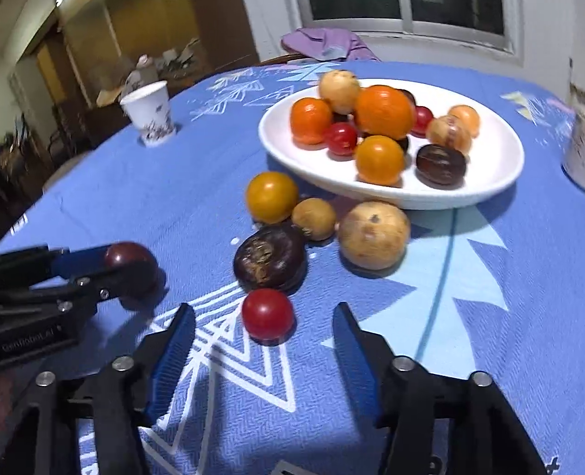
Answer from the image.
> i need the depth for the surface at x=485, y=162
Measure in mm.
It's about 216 mm away.
> i need the depth for the surface at x=127, y=124
Measure in mm.
It's about 1275 mm away.
> i need the depth for the surface at x=59, y=81
Measure in mm.
It's about 2465 mm away.
> i need the depth for the surface at x=461, y=347
Measure in mm.
It's about 123 mm away.
